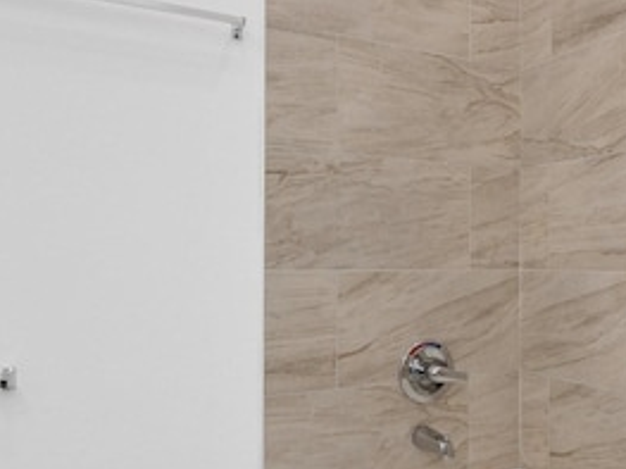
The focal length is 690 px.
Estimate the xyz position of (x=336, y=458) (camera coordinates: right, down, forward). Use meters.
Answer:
(0.07, 0.59, 1.78)

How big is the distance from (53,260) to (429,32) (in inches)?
44.5

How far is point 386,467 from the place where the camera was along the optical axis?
1832 mm

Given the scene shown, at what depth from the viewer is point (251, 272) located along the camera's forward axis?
1733 mm

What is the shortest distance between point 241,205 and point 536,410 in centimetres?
103

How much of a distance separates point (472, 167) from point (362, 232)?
1.32ft

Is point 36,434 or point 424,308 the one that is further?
point 424,308

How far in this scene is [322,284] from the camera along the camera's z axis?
1780mm

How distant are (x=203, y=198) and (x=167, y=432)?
1.82 ft

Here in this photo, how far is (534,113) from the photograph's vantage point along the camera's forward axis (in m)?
1.98

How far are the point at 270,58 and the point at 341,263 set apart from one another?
0.53m

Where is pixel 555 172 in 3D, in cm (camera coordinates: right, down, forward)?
(69, -17, 188)

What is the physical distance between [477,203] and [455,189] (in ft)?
0.28

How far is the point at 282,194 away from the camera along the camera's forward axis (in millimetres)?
1748

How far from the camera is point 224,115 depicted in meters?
1.72

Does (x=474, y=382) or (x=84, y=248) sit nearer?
(x=84, y=248)

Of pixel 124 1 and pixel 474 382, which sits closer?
pixel 124 1

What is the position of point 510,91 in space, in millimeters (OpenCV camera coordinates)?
(596, -420, 2035)

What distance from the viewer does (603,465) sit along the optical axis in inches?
66.5

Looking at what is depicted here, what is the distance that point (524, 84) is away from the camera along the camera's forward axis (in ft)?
6.66

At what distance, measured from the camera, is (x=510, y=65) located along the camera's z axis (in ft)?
6.69
